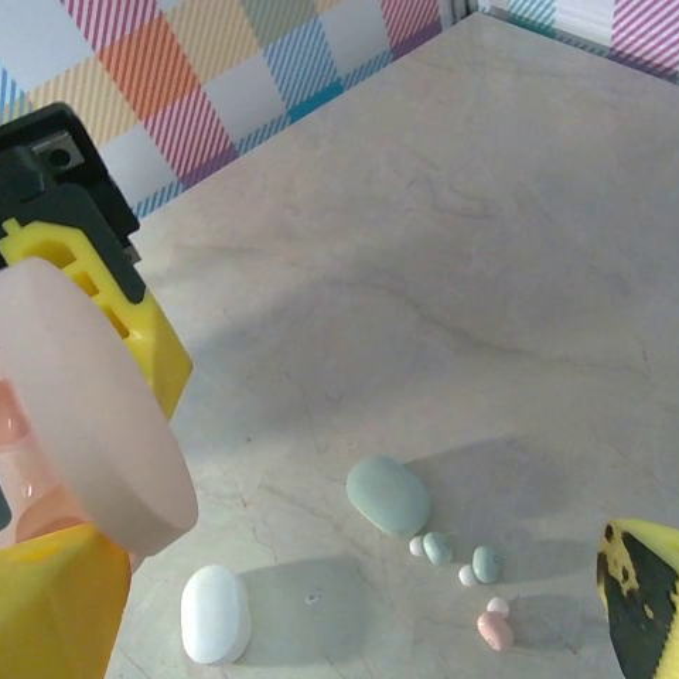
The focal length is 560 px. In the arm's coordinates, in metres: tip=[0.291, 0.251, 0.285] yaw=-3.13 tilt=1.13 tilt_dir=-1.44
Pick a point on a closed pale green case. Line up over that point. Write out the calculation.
Closed pale green case: at (386, 495)
Where the gripper would land: below the picture
Gap right in the picture ≈ -0.044 m
Gap up in the picture ≈ 0.113 m
Picture right, in the arm's axes = (cos(yaw), sin(yaw)) = (cos(-3.13), sin(-3.13)) = (-1.000, -0.012)
Picture up, in the arm's axes = (-sin(yaw), cos(yaw)) = (0.012, -1.000)
Move = gap right × picture right + gap up × picture up = -0.044 × (-1.000, -0.012) + 0.113 × (0.012, -1.000) = (0.045, -0.112) m
Target = tip + move = (0.291, 0.251) + (0.045, -0.112) = (0.336, 0.139) m
Distance to move = √(0.045² + (-0.112)²) = 0.121 m
Lined up before the move (within 0.02 m)? 0.121 ≥ 0.02, so no
